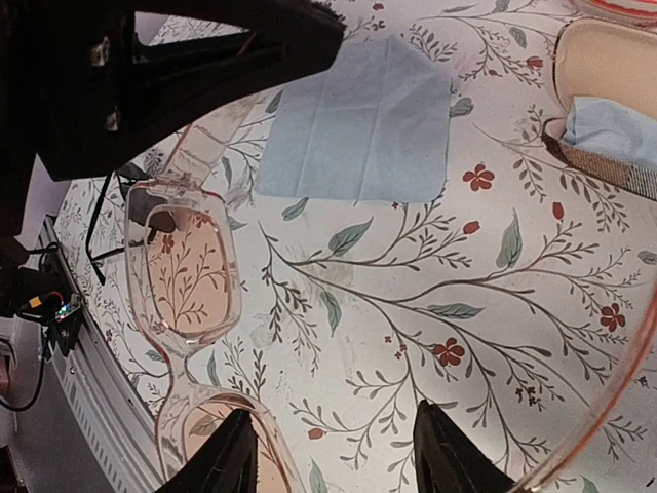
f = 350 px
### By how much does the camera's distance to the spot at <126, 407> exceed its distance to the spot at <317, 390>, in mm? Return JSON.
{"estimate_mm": 77}

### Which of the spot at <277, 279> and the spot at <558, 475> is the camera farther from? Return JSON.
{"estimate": "spot at <277, 279>"}

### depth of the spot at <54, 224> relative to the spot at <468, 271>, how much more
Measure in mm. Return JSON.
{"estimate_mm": 295}

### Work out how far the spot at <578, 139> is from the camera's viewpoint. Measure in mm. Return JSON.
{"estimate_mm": 146}

